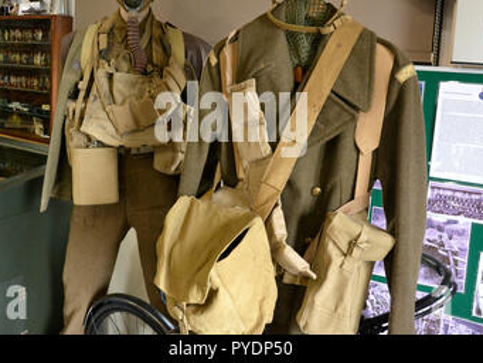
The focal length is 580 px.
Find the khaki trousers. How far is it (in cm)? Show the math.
Pixel: (109, 236)
Edges: (63, 332), (152, 153)
Size in the image = sqrt((152 - 63)^2 + (332 - 153)^2) = 200 px
Physical size ≈ 65.8 cm
Distance from the camera = focal length * physical size / size in the image = 580 * 65.8 / 200 = 190.8 cm
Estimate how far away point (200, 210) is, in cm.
131.8
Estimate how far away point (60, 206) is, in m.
2.082
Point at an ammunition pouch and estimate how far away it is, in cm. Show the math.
Pixel: (342, 274)
Edges: (320, 333), (366, 209)
Size in the image = sqrt((366 - 320)^2 + (333 - 209)^2) = 132 px
Physical size ≈ 28.8 cm
Distance from the camera = focal length * physical size / size in the image = 580 * 28.8 / 132 = 126.5 cm
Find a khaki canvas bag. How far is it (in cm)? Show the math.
Pixel: (234, 226)
Edges: (183, 331), (344, 19)
Size in the image = sqrt((344 - 183)^2 + (331 - 19)^2) = 351 px
Physical size ≈ 74.9 cm
Distance from the camera = focal length * physical size / size in the image = 580 * 74.9 / 351 = 123.8 cm
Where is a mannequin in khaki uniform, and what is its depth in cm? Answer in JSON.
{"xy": [336, 115], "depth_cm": 129.5}
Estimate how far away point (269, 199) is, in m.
1.305
